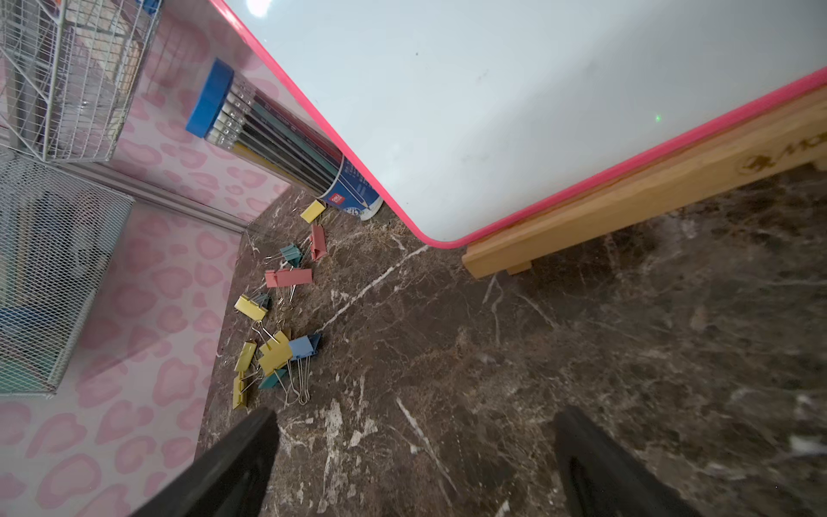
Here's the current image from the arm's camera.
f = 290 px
Input: From the viewpoint of someone facing the lens, which side is the blue lid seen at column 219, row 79 on when compared to the wooden easel, right or left?
Output: right
Input: If the camera pans right, does the blue lid leave the frame earlier or later than whatever is at the centre right now?
Output: earlier
Input: If every pixel's y were replaced by height minus y, which side would the wooden easel land on, left or right?
Output: right
Input: With fake shallow focus locked on the nearest part of the scene, which of the blue lid or the wooden easel would look softer?
Output: the blue lid
Input: Suppose a depth sensor's output is colored so far things are bright and near things are dark. Which of the wooden easel or the blue lid shows up darker?
Output: the wooden easel
